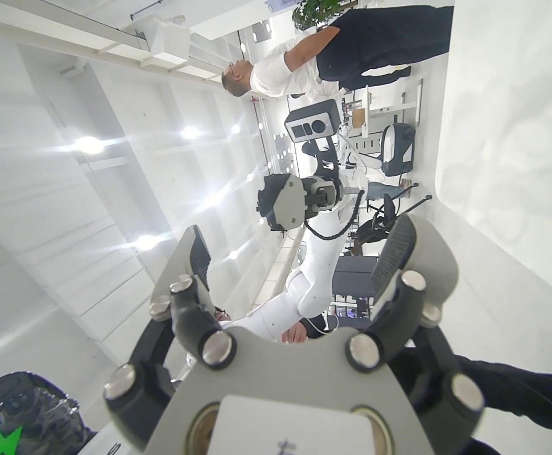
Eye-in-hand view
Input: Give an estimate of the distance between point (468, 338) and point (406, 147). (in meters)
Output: ~2.186 meters
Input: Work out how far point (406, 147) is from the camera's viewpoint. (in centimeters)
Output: About 260.8 centimeters.
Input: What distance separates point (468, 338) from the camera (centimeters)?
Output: 159.6 centimeters from the camera.
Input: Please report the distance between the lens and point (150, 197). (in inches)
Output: Around 154.6 inches.
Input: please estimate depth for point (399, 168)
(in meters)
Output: Estimated at 2.715 meters.
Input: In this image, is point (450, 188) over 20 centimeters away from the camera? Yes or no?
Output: yes
